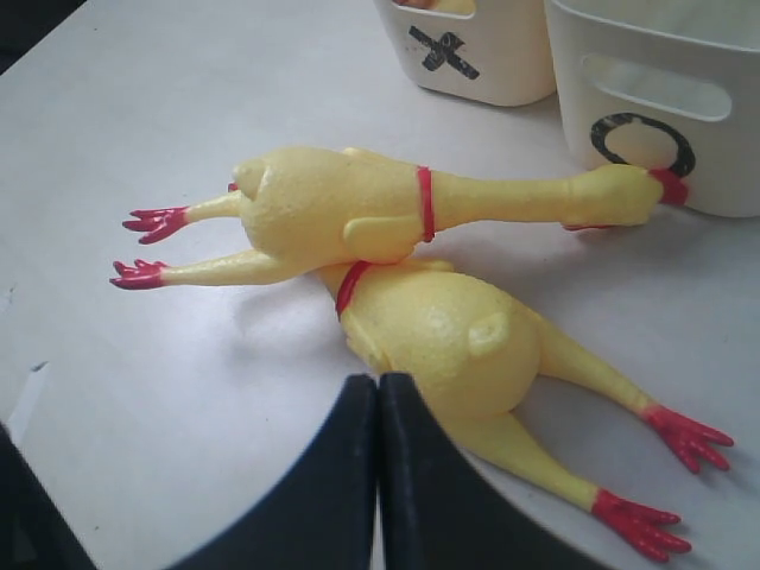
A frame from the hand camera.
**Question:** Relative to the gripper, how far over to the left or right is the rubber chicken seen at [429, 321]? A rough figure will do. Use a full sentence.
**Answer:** The arm's lateral step to align the jaws with the rubber chicken seen at [429, 321] is 0.03m to the right.

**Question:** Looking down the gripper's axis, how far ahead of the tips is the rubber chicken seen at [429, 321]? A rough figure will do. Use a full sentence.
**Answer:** The approach-axis offset between the TCP and the rubber chicken seen at [429, 321] is 0.18m.

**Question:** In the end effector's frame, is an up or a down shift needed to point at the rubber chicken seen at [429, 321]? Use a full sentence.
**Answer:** In gripper coordinates, pointing straight at the rubber chicken seen at [429, 321] requires the gripper to move down.

